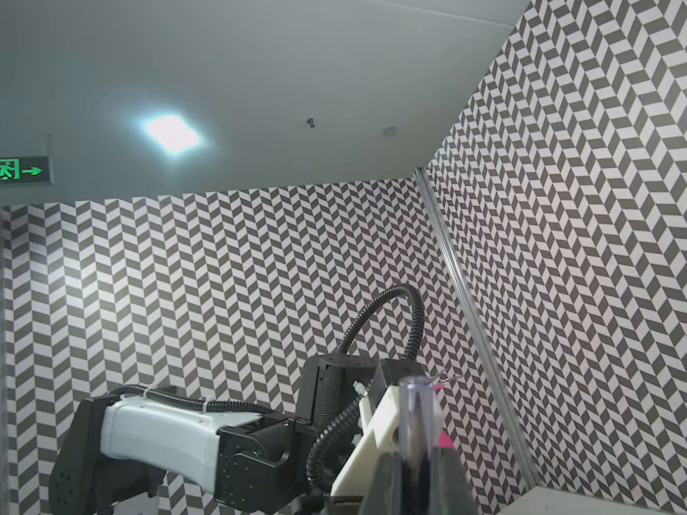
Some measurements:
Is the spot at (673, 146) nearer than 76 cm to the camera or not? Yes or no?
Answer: Yes.
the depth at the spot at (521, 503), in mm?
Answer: 695
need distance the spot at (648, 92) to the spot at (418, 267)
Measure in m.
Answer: 0.600
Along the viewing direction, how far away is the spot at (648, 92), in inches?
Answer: 17.7
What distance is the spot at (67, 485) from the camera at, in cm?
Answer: 36.8
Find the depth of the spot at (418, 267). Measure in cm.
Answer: 93.3
